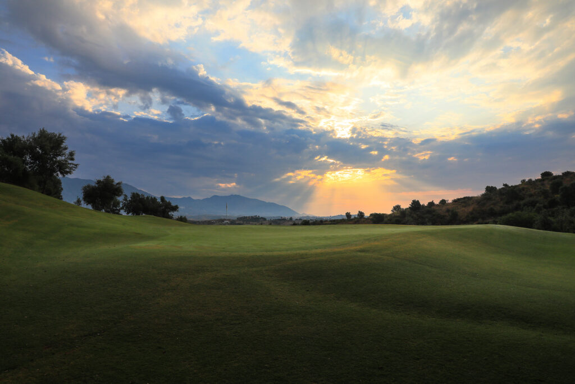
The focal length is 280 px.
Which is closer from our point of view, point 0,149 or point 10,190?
point 10,190

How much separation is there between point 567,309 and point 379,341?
6610mm

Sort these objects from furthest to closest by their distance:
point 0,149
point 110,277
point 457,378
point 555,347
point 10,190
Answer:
1. point 0,149
2. point 10,190
3. point 110,277
4. point 555,347
5. point 457,378

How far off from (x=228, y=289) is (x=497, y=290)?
938 centimetres

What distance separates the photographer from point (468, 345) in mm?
6602

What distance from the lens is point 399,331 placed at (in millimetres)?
7090

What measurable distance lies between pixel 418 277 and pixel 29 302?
42.5ft

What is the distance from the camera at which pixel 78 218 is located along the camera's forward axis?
2619 cm

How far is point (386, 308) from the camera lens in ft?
27.6

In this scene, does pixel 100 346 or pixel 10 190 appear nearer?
pixel 100 346

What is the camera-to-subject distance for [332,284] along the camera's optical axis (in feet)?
33.4

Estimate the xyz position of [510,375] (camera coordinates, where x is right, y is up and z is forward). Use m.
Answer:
(4.42, -3.64, 5.61)

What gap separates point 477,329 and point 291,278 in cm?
592

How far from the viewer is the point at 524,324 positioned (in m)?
7.76

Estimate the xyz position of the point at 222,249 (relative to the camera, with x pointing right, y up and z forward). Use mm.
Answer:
(-3808, -3367, 16453)

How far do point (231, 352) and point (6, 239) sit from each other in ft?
57.5

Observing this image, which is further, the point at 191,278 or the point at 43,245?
the point at 43,245

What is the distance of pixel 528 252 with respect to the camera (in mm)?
18031

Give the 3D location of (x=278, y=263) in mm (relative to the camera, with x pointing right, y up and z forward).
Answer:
(-406, -3151, 12391)

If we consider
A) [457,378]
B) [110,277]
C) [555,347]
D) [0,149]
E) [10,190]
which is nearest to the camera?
[457,378]

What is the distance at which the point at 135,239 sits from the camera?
69.7 feet

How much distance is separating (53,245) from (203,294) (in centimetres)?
1319

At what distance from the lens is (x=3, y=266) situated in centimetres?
1176
